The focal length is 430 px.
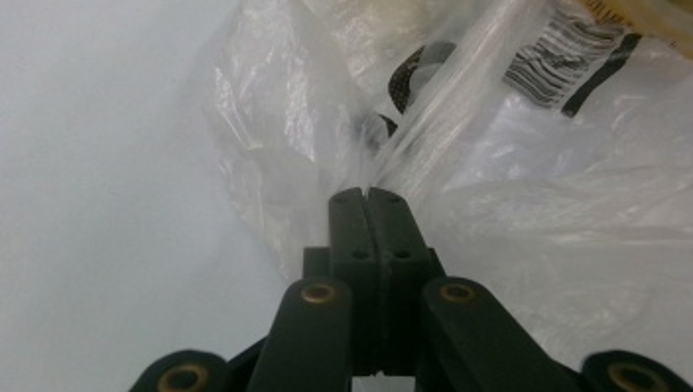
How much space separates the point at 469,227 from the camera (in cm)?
11.4

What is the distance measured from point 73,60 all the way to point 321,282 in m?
0.136

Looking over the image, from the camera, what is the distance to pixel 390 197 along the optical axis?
104 millimetres

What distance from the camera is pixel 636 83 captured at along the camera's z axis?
119 millimetres

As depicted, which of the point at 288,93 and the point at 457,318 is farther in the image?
the point at 288,93

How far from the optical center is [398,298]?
3.18 inches

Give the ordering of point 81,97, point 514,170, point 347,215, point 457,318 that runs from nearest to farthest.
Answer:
point 457,318
point 347,215
point 514,170
point 81,97

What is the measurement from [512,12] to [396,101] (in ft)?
0.126

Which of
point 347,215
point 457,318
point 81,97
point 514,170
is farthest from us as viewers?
point 81,97

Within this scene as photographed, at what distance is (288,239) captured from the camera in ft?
0.381

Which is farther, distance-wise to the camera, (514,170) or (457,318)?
(514,170)

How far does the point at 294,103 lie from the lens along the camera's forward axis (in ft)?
0.408

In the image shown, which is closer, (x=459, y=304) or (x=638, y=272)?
(x=459, y=304)

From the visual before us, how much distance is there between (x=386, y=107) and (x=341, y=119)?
0.014 m

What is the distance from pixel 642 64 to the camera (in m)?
0.118

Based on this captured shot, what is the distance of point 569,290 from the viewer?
108 millimetres

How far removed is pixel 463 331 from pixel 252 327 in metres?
0.080

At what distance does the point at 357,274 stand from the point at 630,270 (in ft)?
0.243

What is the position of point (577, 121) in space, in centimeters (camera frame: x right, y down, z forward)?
(6.3, -2.1, 12.0)

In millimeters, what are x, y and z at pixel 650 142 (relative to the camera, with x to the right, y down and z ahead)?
(80, -14, 117)

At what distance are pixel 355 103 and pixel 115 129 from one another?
3.30 inches

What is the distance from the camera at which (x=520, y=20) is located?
12.1 centimetres

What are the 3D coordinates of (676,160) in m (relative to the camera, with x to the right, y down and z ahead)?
(0.085, -0.009, 0.115)
